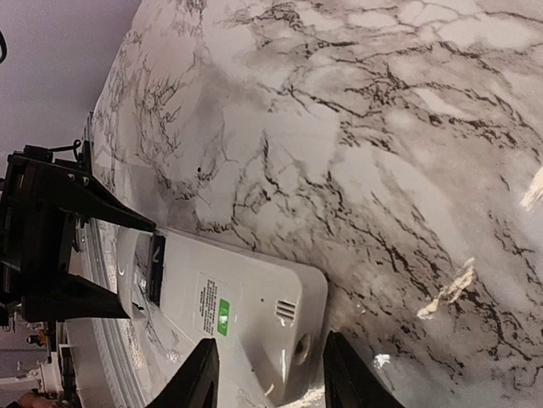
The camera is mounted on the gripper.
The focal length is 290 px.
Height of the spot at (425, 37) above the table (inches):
0
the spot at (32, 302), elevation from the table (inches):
4
